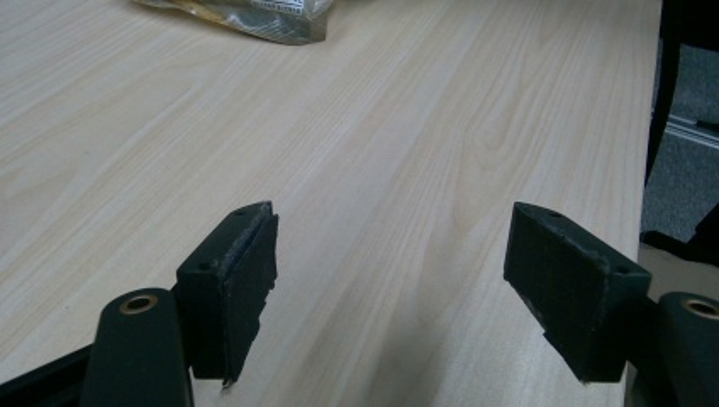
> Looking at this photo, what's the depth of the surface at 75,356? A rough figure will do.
approx. 6 cm
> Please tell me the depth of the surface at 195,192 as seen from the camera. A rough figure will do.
approx. 16 cm
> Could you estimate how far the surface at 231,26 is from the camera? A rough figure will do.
approx. 23 cm
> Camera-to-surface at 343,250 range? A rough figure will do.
approx. 15 cm
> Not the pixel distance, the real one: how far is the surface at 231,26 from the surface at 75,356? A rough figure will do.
approx. 22 cm
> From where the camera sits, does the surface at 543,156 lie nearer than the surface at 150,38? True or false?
true
